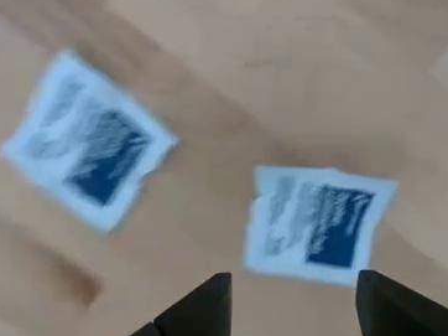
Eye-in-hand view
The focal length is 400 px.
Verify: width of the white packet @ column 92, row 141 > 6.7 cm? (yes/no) no
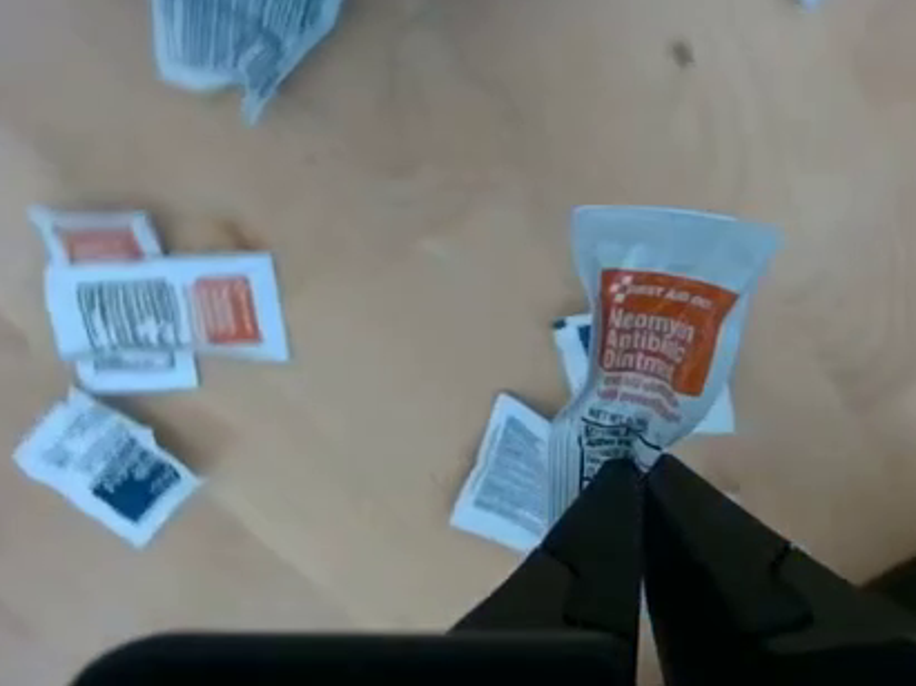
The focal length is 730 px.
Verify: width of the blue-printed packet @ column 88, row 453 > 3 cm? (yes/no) yes
